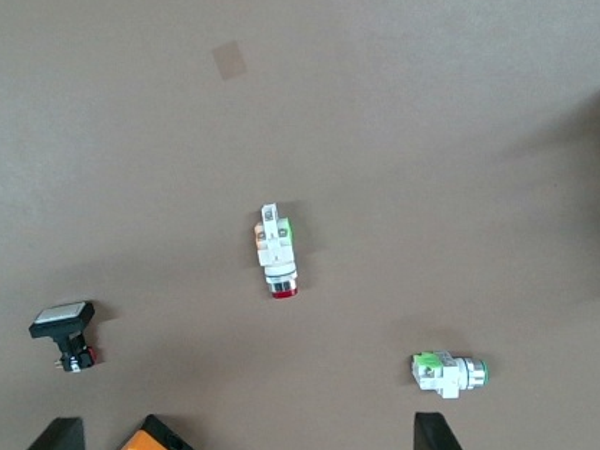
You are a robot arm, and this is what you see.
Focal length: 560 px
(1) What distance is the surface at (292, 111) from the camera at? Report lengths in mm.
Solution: 497 mm
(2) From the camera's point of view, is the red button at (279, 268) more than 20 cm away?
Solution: yes
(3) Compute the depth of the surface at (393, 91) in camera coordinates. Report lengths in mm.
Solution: 494 mm
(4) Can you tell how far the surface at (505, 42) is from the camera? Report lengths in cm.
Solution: 48.8 cm
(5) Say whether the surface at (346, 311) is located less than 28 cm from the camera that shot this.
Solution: no
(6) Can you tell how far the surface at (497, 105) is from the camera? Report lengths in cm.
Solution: 49.7 cm
